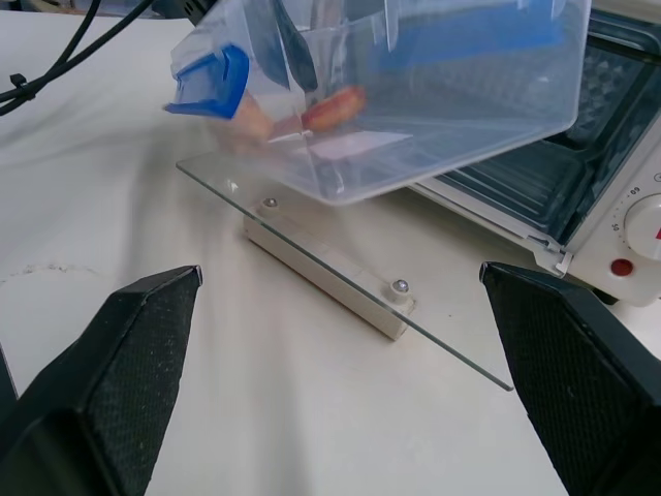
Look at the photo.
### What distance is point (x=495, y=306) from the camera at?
9.6 centimetres

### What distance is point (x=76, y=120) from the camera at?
37.7 centimetres

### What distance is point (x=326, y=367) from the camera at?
21.6 centimetres

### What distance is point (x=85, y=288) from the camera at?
23.1 centimetres

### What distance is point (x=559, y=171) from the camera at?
32.7 centimetres

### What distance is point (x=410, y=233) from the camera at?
31.7 centimetres

